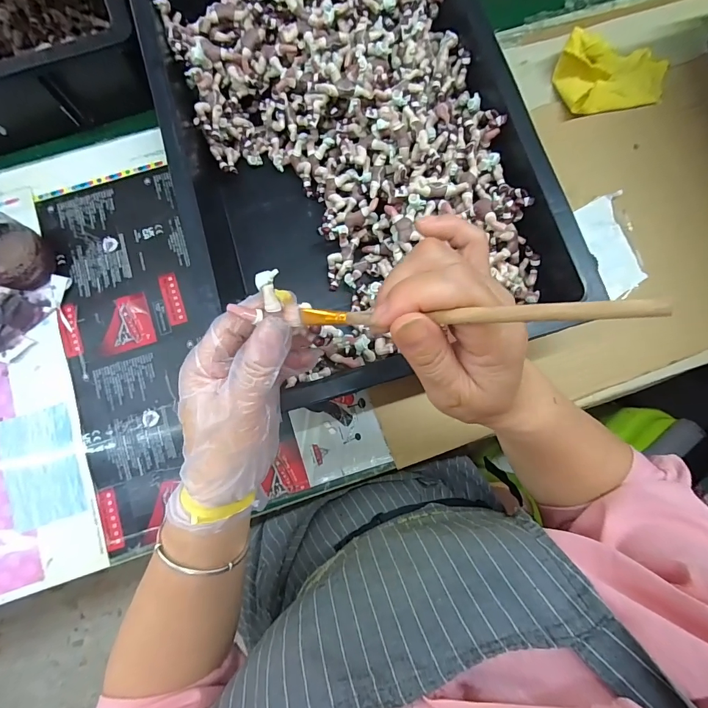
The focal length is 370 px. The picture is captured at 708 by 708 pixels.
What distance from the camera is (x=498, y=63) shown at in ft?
1.128

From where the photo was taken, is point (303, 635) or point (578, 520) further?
point (578, 520)

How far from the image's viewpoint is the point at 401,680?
19.3 cm

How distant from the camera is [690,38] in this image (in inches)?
17.61

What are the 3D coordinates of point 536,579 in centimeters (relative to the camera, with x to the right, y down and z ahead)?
(10.3, 12.8, 21.1)

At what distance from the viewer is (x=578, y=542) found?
9.26 inches

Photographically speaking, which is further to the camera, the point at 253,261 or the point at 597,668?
the point at 253,261

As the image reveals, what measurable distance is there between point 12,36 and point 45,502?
0.487 meters

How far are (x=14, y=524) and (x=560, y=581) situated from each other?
0.464 meters

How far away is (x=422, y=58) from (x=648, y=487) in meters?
0.425

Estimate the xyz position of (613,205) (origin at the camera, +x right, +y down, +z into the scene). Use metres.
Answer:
(0.283, -0.162, 0.407)

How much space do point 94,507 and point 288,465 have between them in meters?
0.189

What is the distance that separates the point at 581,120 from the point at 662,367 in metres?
0.287

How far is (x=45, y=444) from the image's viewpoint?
366 millimetres

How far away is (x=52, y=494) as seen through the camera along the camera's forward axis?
0.358 metres

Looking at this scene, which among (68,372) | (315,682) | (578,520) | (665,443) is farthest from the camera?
(665,443)

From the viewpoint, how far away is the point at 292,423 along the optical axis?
375 mm

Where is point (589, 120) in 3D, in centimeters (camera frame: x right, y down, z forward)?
(26.6, -26.4, 42.1)

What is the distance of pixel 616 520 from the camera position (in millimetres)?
254

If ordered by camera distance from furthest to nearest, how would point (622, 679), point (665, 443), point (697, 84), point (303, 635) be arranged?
point (665, 443), point (697, 84), point (303, 635), point (622, 679)

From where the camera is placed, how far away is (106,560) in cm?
35.2

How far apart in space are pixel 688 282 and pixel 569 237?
18.8 centimetres

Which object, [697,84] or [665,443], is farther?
[665,443]
